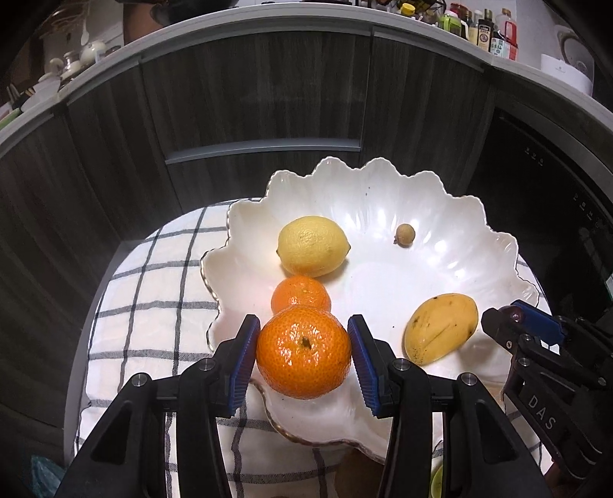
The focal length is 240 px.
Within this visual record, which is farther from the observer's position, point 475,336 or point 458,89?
point 458,89

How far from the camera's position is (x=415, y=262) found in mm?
237

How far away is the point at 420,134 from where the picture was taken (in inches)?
21.88

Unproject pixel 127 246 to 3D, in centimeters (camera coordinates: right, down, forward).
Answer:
(-80.8, -6.1, 85.5)

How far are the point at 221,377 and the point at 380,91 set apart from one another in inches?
25.92

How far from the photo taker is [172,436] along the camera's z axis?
0.419 ft

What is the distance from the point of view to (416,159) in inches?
24.46

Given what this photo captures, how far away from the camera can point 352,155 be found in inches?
24.37

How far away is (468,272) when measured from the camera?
0.687 feet

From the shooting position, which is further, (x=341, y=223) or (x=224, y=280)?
(x=341, y=223)

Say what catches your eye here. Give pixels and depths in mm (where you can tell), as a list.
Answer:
- white bowl [428,191]: 240 mm
- big orange [304,352]: 93 mm
- counter [421,28]
- small orange [301,294]: 170 mm
- tiny brown round fruit [405,235]: 239 mm
- lemon [312,246]: 185 mm

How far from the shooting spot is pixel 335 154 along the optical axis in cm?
61.6

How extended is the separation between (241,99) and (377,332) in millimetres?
599

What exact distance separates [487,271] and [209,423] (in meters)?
0.261

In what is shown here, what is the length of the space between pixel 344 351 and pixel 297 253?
0.101m

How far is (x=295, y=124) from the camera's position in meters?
0.551

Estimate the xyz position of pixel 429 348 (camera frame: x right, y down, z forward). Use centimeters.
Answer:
(9.5, 6.7, 15.1)

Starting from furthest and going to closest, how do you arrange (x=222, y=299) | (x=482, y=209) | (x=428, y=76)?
1. (x=428, y=76)
2. (x=482, y=209)
3. (x=222, y=299)
